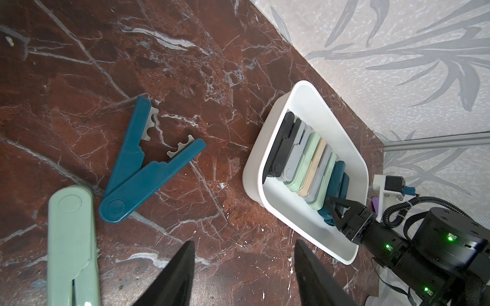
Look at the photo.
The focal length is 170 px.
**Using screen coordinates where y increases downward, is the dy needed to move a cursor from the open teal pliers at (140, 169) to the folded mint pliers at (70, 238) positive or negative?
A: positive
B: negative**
A: positive

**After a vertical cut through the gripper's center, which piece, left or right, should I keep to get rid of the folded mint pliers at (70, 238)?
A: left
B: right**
B: right

